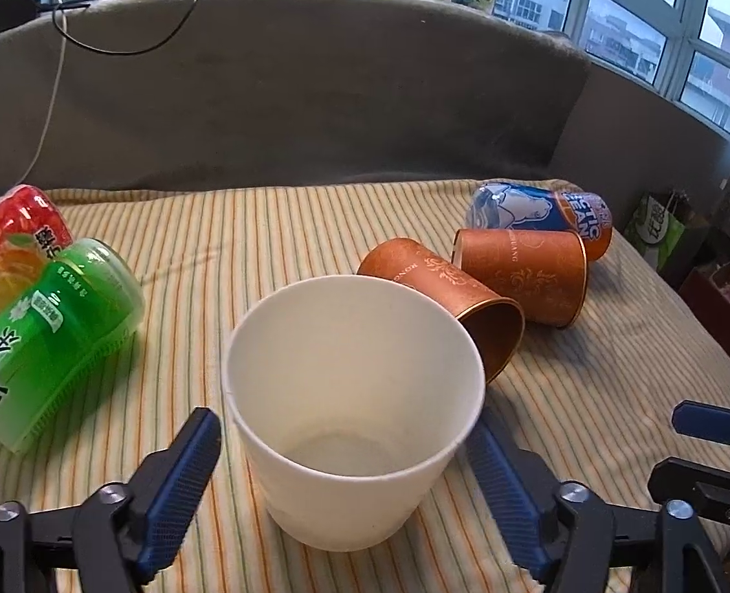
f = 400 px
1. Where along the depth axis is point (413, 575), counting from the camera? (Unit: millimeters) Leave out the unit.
143
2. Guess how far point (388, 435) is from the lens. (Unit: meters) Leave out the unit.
0.161
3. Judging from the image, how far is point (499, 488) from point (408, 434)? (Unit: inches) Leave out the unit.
2.7
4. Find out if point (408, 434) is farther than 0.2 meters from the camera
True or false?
False
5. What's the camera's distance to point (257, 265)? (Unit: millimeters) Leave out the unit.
278
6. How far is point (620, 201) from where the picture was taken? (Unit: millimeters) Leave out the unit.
617
